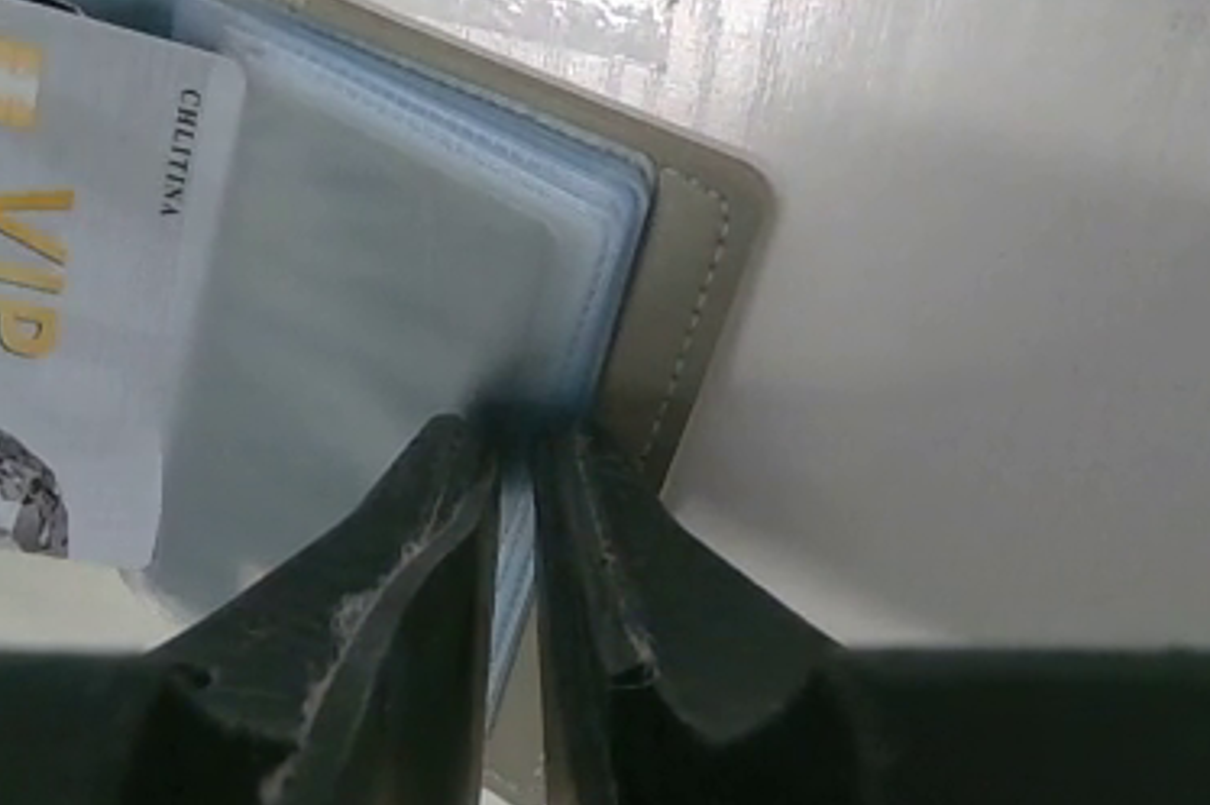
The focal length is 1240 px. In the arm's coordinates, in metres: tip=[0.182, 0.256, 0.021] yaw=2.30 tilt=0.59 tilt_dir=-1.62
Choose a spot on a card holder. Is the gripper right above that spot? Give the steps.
Card holder: at (571, 269)
Spot straight below the gripper: (536, 456)
Gap right in the picture ≈ 0.004 m
Gap up in the picture ≈ 0.026 m
Picture right, in the arm's axes = (cos(yaw), sin(yaw)) = (cos(2.30), sin(2.30)) = (-0.666, 0.746)
Picture up, in the arm's axes = (-sin(yaw), cos(yaw)) = (-0.746, -0.666)
Move = gap right · picture right + gap up · picture up = 0.004 · (-0.666, 0.746) + 0.026 · (-0.746, -0.666) = (-0.022, -0.014) m
Goal = tip + move = (0.182, 0.256) + (-0.022, -0.014) = (0.160, 0.242) m
Distance to move = √((-0.022)² + (-0.014)²) = 0.026 m
Lined up (within 0.02 m)? 0.026 ≥ 0.02, so no
